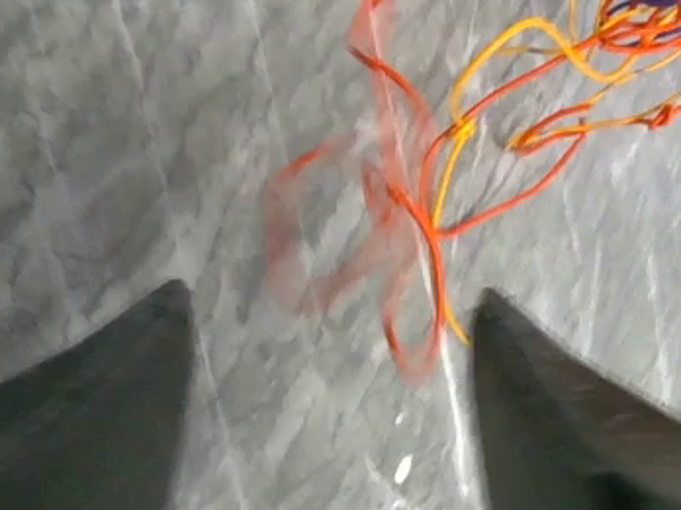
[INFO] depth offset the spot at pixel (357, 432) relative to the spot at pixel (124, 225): 53mm
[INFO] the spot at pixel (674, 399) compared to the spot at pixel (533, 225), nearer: the spot at pixel (533, 225)
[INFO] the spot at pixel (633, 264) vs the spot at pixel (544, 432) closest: the spot at pixel (544, 432)
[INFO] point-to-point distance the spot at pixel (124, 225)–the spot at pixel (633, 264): 220mm
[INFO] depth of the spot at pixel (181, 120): 192mm
